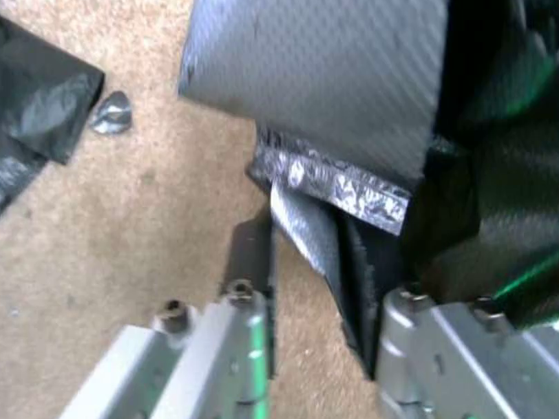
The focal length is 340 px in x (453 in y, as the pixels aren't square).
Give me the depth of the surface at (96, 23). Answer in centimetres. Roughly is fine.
41

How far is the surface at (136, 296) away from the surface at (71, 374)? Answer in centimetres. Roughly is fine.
7

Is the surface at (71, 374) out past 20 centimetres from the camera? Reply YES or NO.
YES

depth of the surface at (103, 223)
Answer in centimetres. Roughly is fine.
34

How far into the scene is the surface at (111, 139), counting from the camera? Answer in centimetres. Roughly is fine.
37

